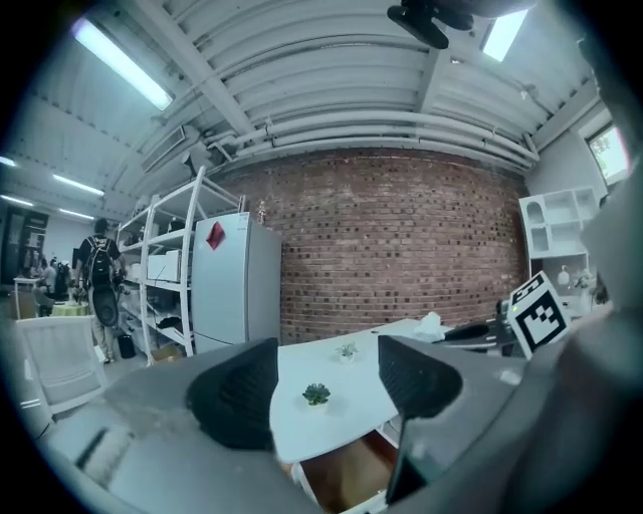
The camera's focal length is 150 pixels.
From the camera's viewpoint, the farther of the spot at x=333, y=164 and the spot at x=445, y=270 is the spot at x=333, y=164.
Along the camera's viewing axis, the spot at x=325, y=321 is 1.27 m out.
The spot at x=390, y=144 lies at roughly 1.27 m from the camera.
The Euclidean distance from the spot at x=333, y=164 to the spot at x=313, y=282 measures 1.19 m.
